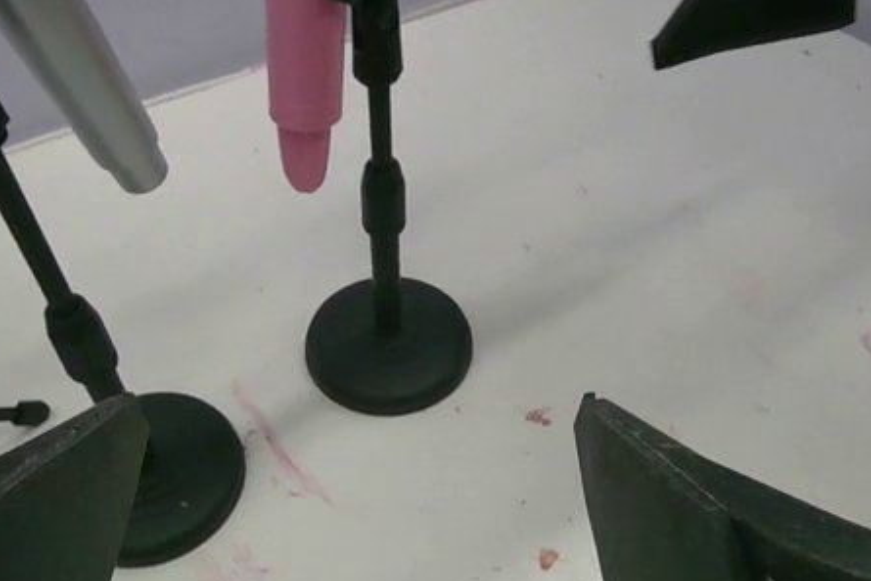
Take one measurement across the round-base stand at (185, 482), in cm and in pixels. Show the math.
Actual size ≈ 9.5 cm
Endpoints: (176, 556), (197, 400)
Size in pixels = √((197 − 176)² + (556 − 400)²) = 157 px
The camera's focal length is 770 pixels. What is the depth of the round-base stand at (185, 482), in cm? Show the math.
Depth = focal length × actual size ÷ size in pixels = 770 × 9.5 ÷ 157 = 46.6 cm
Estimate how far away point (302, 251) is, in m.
0.578
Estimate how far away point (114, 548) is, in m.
0.136
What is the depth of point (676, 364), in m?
0.497
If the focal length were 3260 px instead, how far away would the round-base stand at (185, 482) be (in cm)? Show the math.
Depth = focal length × actual size ÷ size in pixels = 3260 × 9.5 ÷ 157 = 197.3 cm
